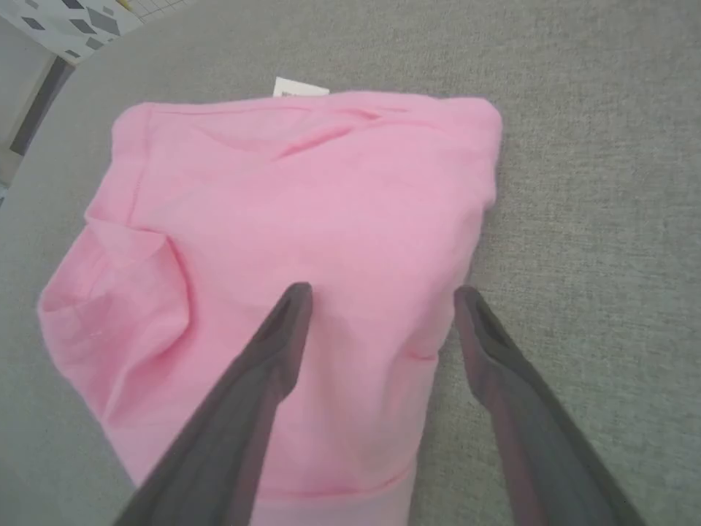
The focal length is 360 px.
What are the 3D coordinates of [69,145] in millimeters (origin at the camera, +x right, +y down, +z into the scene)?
(-303, -127, 396)

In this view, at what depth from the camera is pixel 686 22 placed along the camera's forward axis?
0.135 meters

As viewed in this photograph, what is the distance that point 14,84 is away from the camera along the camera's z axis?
1609 millimetres

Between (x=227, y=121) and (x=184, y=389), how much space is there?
12.1 centimetres

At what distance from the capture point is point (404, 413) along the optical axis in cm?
11.7

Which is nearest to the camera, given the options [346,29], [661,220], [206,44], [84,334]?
[661,220]

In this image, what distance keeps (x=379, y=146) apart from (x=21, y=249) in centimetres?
42.4

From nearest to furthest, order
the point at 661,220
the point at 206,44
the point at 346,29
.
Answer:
the point at 661,220 < the point at 346,29 < the point at 206,44

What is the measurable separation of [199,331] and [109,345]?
39 millimetres

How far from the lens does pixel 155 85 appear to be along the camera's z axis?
0.337 metres

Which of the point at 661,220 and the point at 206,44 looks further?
the point at 206,44

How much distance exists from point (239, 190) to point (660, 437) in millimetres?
172

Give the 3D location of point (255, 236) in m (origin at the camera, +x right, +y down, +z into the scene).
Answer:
(-0.037, -0.010, 0.143)

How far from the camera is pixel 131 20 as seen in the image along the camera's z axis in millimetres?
1098

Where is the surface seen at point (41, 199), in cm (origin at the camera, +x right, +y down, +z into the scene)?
(-32.4, -6.7, 38.8)

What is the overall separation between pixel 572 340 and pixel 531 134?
0.288 feet

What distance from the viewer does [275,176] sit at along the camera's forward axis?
5.91 inches

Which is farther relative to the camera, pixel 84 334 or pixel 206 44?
pixel 206 44

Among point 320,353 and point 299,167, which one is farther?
point 299,167

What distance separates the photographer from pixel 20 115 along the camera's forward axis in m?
1.647

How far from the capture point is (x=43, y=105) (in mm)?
1702

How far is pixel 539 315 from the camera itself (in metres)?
0.130

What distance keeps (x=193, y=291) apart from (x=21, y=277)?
0.326m
